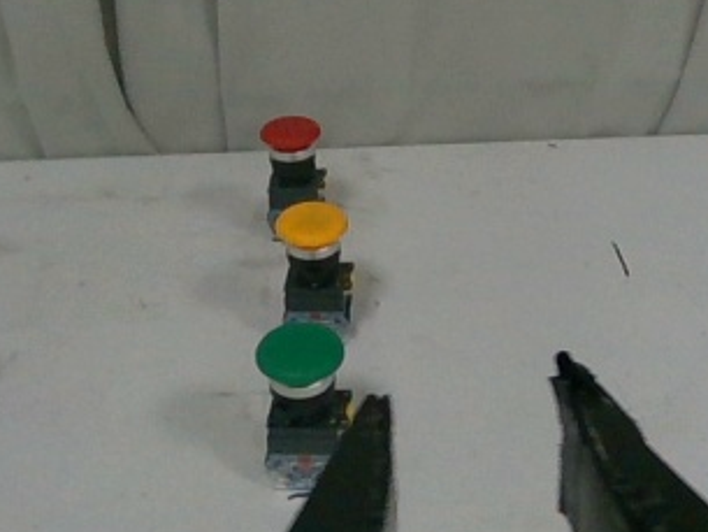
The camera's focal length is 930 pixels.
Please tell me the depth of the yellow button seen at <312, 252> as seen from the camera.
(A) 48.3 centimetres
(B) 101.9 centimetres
(A) 48.3 centimetres
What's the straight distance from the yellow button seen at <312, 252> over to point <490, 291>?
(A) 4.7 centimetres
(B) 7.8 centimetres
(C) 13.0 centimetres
(C) 13.0 centimetres
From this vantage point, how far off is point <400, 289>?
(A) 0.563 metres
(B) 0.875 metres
(A) 0.563 metres
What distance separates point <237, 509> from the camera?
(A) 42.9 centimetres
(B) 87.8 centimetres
(A) 42.9 centimetres
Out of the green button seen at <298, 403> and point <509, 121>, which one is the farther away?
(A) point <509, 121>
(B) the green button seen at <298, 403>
(A) point <509, 121>
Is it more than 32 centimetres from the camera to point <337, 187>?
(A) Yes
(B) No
(A) Yes
